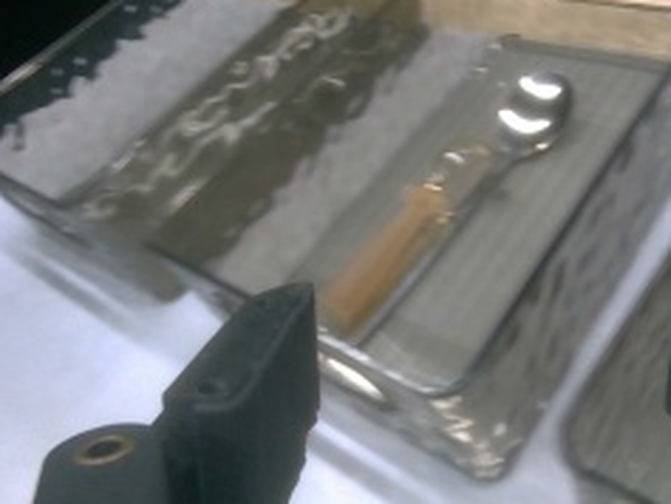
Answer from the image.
Judging by eye, the point at (29, 69) is 40.3 centimetres from the camera.
The point at (343, 502) lies at roughly 23.5 centimetres from the camera.
Between the point at (128, 142) and the point at (15, 443), the one that lies farther from the camera is the point at (128, 142).
Measured from the camera, the closer of the point at (414, 191) and the point at (604, 329) is the point at (604, 329).
Looking through the camera, the point at (380, 327) is about 27.8 centimetres away.
